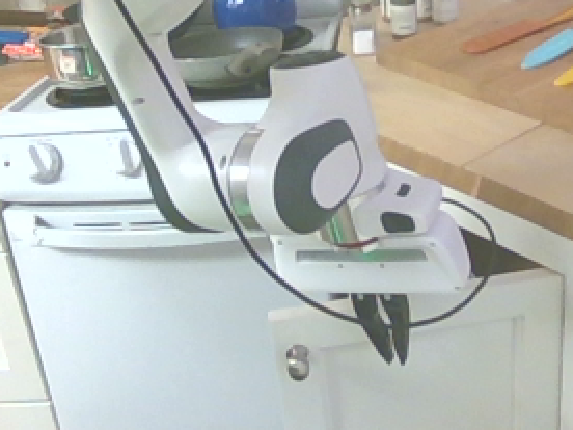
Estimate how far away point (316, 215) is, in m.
0.668
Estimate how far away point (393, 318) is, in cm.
83.4
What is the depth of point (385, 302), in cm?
82.7
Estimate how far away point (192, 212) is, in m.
0.709
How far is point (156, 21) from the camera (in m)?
0.574
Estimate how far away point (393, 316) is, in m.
0.832
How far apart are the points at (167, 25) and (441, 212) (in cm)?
33.3
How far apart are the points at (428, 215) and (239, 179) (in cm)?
18.6
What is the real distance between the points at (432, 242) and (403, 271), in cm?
5.5
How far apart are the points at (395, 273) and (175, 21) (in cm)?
35.2
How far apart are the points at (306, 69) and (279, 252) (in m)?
0.226
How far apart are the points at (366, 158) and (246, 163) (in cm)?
13.2
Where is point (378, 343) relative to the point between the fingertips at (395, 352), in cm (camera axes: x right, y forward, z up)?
-1.8, -1.1, 1.2
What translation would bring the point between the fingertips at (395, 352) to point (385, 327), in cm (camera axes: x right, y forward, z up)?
-1.1, -0.6, 2.8
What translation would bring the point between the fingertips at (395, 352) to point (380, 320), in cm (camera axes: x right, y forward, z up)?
-1.6, -1.4, 3.7
